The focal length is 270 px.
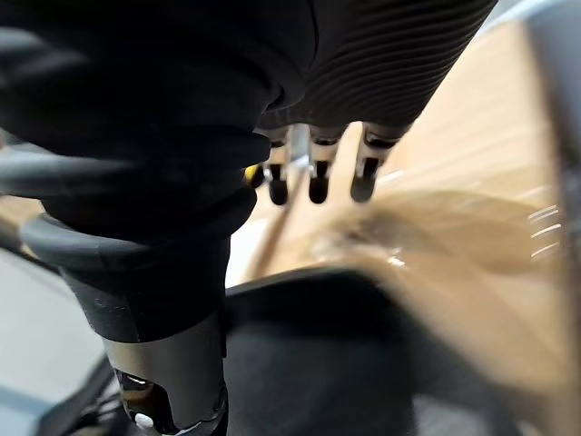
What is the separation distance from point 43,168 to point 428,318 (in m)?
0.146

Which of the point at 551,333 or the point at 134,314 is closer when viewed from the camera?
the point at 134,314

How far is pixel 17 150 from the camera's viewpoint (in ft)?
0.168

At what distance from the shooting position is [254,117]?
0.202 ft

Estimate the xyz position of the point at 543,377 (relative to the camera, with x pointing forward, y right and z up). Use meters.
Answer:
(0.095, 0.089, -0.050)

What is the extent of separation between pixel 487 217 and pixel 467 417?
4.11 inches

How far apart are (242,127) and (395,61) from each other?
0.037m

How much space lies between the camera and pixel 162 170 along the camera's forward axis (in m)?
0.050

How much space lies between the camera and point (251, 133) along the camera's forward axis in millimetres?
64

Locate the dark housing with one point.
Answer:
(344, 363)

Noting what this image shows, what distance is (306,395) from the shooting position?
6.12 inches

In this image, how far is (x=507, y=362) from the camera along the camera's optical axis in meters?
0.104

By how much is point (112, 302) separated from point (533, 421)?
12.9cm

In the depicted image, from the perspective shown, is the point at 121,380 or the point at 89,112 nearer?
the point at 89,112

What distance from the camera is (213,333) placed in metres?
0.089

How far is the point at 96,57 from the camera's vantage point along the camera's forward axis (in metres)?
0.044

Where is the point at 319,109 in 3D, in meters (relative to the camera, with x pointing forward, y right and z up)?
(0.085, 0.011, 0.037)

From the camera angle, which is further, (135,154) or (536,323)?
(536,323)
